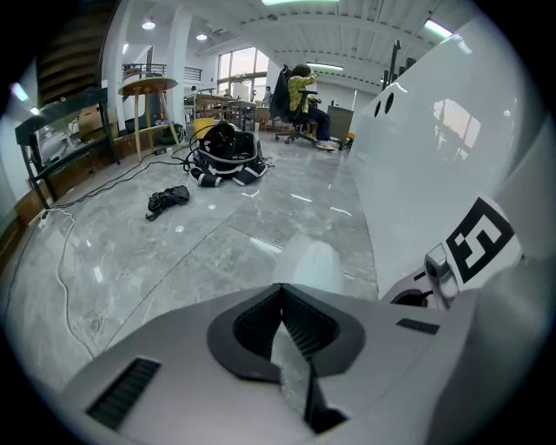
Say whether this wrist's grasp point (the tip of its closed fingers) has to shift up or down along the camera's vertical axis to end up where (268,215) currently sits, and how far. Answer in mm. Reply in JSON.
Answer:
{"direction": "up", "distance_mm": 71}

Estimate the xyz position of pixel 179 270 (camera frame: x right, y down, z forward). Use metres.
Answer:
(-0.191, 0.096, 0.209)

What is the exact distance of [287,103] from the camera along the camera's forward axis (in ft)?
4.04

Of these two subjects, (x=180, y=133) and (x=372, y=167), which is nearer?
(x=372, y=167)

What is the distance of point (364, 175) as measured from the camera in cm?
56.1

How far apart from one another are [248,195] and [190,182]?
0.923 ft

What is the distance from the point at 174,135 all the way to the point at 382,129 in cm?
161.8

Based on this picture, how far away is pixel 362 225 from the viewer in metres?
0.39

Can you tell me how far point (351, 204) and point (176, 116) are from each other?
260.0 cm

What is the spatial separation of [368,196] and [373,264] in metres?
0.29

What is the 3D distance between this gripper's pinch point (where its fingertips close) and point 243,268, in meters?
0.15

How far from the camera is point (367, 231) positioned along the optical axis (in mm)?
369

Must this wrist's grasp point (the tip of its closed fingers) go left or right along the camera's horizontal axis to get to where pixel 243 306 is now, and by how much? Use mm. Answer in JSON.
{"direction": "left", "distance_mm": 30}

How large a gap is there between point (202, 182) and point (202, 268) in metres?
0.35

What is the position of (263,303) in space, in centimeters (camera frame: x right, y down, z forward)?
(-1.0, 5.7, 8.1)

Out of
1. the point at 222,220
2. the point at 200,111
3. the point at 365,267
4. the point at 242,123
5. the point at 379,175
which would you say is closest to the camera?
the point at 365,267

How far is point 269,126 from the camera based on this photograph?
3.60m

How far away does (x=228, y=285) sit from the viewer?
208 mm

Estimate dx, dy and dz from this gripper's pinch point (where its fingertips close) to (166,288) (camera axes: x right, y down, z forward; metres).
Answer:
(-0.209, 0.067, 0.068)

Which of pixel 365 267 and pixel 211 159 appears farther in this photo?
pixel 211 159

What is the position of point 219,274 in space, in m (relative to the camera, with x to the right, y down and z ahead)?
(-0.109, 0.098, 0.221)

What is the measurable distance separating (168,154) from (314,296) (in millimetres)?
1478

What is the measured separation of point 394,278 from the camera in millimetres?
185

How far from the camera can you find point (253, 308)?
7.2 centimetres

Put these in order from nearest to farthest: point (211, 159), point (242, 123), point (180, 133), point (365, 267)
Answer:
point (365, 267) → point (211, 159) → point (180, 133) → point (242, 123)

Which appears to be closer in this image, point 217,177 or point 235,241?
point 235,241

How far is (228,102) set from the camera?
2.03m
